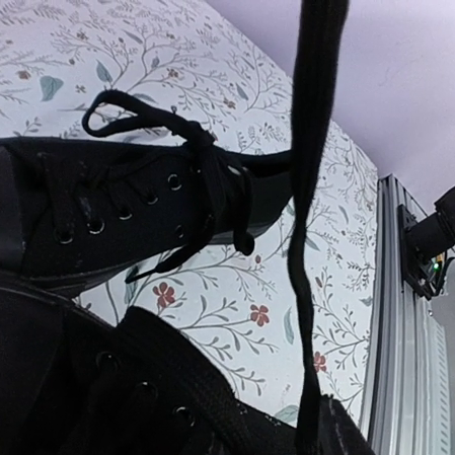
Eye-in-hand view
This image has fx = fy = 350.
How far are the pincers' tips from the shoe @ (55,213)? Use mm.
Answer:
117
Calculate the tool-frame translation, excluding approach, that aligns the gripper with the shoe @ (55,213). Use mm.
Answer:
left 94; up 43
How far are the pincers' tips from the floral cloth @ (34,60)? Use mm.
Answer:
295
